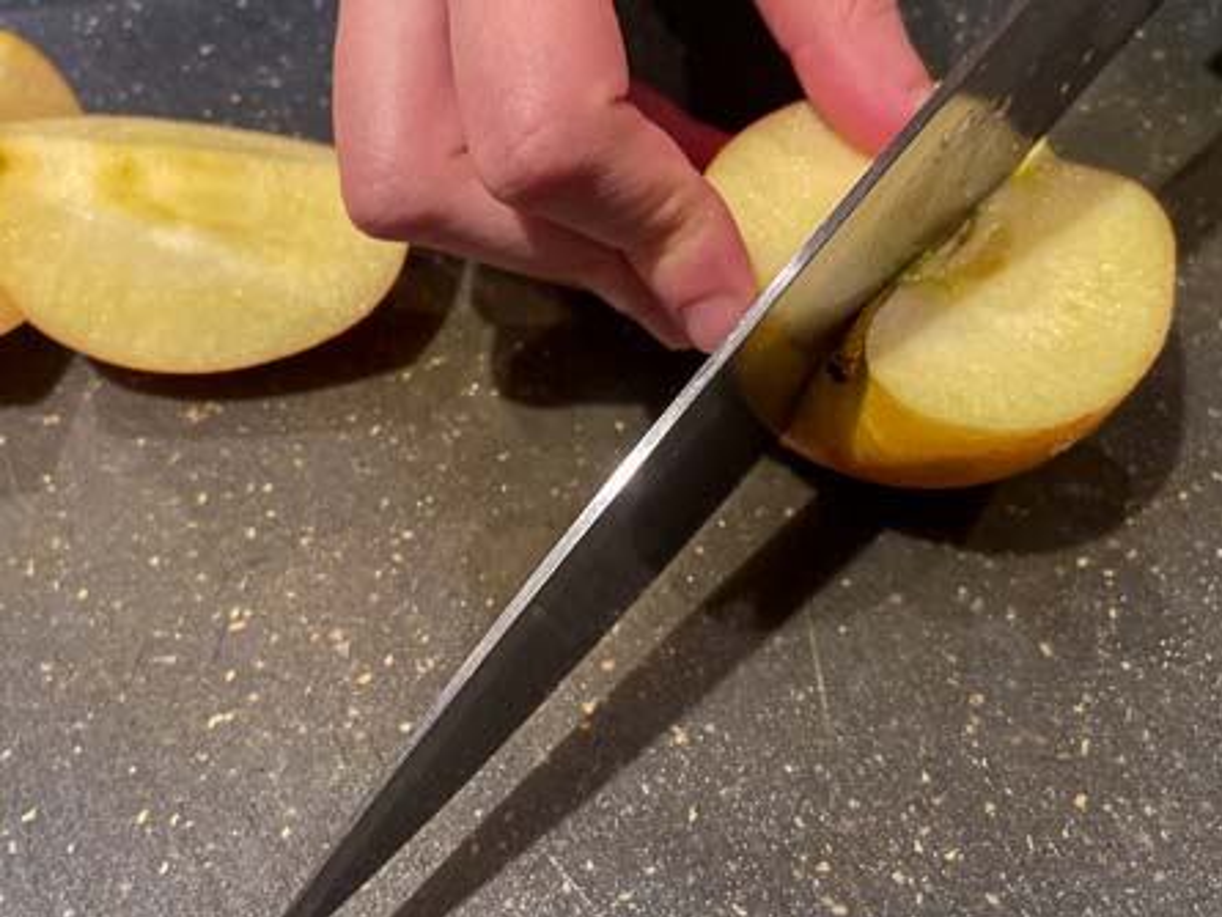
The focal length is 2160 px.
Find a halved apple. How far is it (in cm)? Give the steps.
Pixel: (967, 314)
Edge pixels: (753, 259), (1154, 358)
Apparent size = sqrt((1154 - 753)**2 + (358 - 259)**2) = 413 px
Real size ~ 6.8 cm
Depth = focal length * real size / apparent size = 2160 * 6.8 / 413 = 35.6 cm
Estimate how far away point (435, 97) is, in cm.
33.6
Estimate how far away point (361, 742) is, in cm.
36.6
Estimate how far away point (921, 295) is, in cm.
35.6
